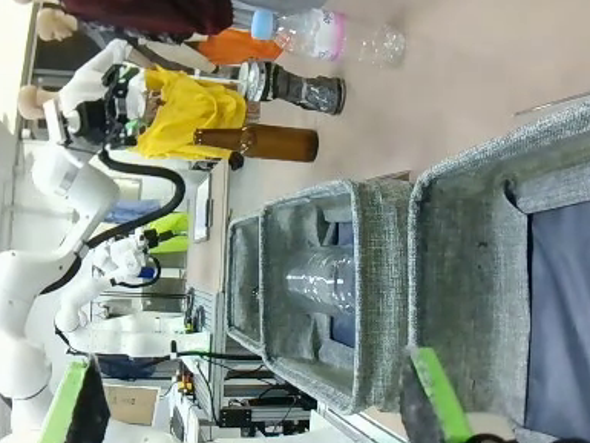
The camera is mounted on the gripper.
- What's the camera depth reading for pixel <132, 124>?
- 0.96 meters
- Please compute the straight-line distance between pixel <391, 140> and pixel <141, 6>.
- 1.63 meters
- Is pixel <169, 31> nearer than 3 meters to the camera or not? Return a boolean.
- True
